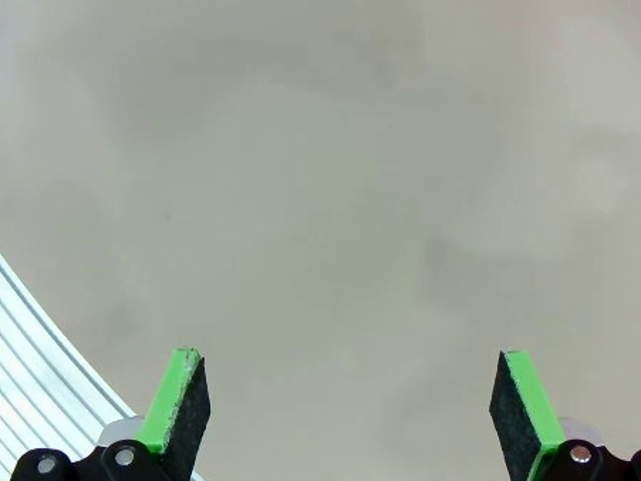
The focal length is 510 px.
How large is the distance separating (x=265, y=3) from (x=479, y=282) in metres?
0.234

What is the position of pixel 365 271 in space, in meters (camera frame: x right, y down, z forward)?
(0.029, 0.020, 0.330)

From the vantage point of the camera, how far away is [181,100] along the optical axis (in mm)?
333

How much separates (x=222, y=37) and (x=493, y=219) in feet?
0.710

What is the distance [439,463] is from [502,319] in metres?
0.110

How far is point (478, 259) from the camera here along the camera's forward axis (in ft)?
1.064

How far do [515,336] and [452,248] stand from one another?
0.242 feet

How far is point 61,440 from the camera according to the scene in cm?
51.6

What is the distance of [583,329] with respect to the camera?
32.1 centimetres

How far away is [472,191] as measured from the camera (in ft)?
1.056

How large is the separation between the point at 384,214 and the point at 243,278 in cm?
10.0

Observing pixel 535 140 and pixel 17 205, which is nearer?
pixel 535 140

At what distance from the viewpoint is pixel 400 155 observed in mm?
324

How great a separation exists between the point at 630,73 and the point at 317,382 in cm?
30.6

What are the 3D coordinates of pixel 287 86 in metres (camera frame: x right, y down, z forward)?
(-0.021, -0.100, 0.327)

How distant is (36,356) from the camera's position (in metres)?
0.511

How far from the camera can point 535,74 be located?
1.029ft

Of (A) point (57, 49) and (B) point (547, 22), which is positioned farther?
(A) point (57, 49)

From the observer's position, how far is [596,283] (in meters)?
0.319

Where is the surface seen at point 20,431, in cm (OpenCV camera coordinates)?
(-35.9, 22.9, 52.2)
